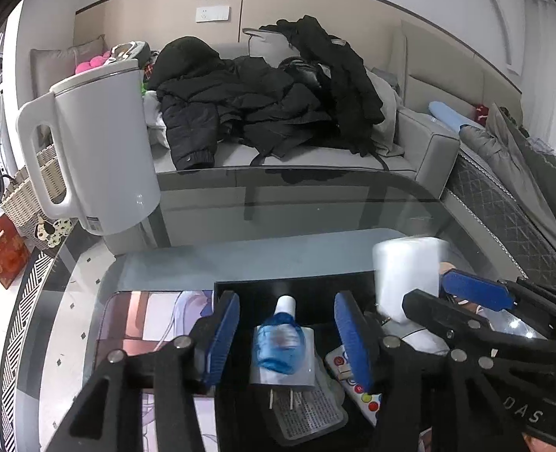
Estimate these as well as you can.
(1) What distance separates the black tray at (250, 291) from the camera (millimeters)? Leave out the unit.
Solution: 148
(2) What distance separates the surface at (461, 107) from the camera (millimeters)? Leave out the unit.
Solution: 1113
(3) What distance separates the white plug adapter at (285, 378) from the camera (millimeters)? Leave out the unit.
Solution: 123
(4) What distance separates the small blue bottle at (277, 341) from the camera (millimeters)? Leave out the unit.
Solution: 132
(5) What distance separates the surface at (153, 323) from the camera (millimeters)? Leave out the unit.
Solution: 186
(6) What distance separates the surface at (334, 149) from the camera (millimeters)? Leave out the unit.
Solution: 775
